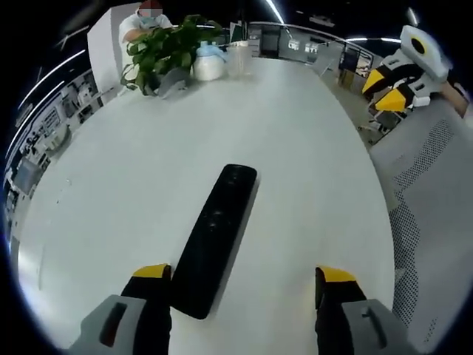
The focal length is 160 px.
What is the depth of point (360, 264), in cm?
11.4
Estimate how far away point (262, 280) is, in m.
0.114
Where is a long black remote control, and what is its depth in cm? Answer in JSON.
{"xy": [205, 254], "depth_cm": 11.5}
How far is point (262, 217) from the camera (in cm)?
14.9
